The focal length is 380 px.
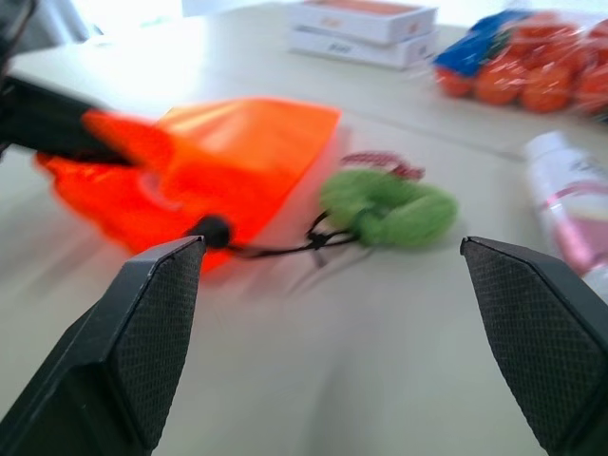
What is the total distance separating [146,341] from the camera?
0.214 ft

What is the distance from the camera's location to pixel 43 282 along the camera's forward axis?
0.646 ft

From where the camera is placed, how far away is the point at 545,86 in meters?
0.34

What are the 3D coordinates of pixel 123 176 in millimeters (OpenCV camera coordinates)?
(-91, -27, 193)

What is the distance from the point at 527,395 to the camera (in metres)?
0.07

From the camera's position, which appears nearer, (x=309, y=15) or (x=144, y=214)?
(x=144, y=214)

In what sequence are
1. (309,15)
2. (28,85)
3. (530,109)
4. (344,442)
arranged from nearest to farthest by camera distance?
(344,442) < (28,85) < (530,109) < (309,15)

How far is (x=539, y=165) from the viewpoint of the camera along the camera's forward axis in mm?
227

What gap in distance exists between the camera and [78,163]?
190 millimetres

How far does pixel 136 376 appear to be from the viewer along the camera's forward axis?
2.41 inches

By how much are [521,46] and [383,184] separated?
252 millimetres

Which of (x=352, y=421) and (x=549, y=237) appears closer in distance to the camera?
(x=352, y=421)

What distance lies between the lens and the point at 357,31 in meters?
0.46

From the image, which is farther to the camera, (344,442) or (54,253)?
(54,253)

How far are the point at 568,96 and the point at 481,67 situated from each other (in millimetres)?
80

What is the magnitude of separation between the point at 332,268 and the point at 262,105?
0.550 feet

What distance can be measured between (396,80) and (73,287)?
38.6cm

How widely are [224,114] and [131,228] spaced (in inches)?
5.38

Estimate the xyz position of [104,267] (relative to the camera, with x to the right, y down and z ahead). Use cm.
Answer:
(-10.7, 2.2, 20.4)

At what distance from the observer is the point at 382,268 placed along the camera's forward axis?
0.20 metres

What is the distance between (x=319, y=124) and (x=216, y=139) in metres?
0.09

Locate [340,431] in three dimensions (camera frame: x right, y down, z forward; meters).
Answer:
(0.015, 0.073, 0.132)

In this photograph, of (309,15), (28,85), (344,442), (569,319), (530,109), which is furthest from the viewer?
(309,15)
